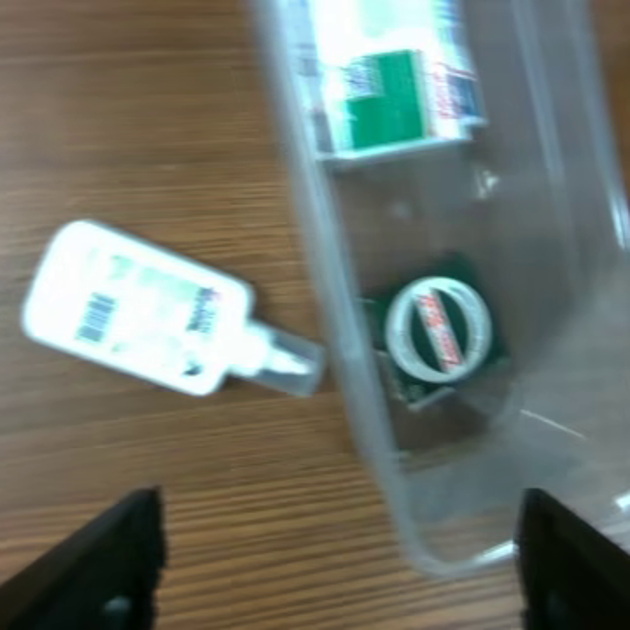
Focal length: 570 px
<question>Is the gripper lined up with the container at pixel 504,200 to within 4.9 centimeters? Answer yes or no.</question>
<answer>no</answer>
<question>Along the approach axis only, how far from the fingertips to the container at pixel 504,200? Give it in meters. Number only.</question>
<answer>0.266</answer>
